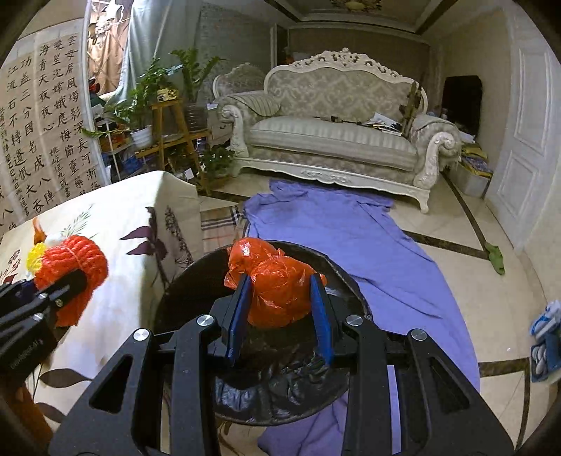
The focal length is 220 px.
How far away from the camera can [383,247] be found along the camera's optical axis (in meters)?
1.108

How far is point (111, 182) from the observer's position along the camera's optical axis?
41.79 inches

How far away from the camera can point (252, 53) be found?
315.7 centimetres

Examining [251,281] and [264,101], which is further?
[264,101]

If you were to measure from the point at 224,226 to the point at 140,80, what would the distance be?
1253 mm

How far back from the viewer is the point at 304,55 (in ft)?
13.181

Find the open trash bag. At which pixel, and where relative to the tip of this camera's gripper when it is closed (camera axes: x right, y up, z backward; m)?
(196, 284), offset (-0.134, -0.055, -0.184)

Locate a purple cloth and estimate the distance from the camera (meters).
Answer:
(351, 225), 1.267 meters

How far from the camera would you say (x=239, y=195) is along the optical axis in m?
1.576

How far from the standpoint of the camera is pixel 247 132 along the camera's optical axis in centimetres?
158.9

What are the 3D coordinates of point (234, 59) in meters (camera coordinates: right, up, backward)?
(-0.804, 2.859, -2.824)

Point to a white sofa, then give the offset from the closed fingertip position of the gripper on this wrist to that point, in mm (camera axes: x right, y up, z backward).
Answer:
(333, 133), offset (358, 673, -1237)

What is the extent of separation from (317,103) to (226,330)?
212.1cm

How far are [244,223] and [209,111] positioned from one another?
3.937 feet

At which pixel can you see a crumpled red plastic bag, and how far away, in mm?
(277, 284), 112 mm

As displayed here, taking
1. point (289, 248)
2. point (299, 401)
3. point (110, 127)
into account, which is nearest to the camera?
point (299, 401)

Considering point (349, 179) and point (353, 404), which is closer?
point (353, 404)

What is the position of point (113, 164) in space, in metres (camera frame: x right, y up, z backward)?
(-1.184, 0.435, -1.140)

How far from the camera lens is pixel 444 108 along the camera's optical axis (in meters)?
2.303

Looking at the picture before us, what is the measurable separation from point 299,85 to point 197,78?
40.71 inches

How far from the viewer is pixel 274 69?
1.880 m
